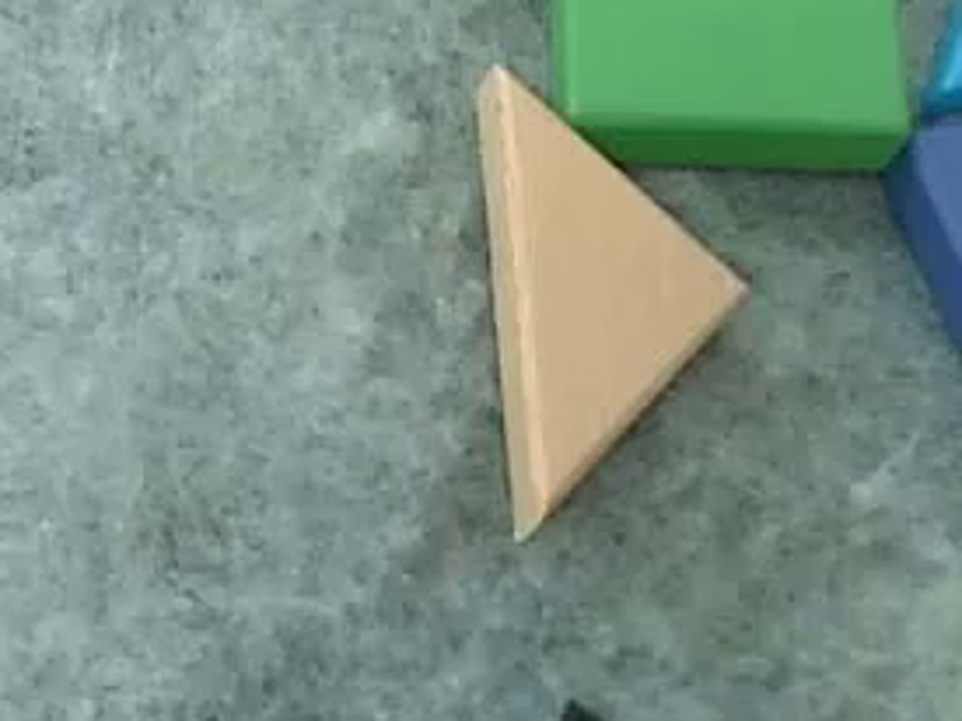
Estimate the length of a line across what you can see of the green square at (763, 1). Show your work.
Real size ≈ 3.5 cm
Edges: (554, 1), (893, 1)
Size in pixels = 893 − 554 = 339 px
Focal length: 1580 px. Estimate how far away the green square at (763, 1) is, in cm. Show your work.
Depth = focal length × real size / size in pixels = 1580 × 3.5 / 339 = 16.3 cm
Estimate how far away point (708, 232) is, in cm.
16.6
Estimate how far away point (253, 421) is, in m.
0.16
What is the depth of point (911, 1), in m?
0.18
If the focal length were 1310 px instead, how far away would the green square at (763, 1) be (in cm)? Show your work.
Depth = focal length × real size / size in pixels = 1310 × 3.5 / 339 = 13.5 cm
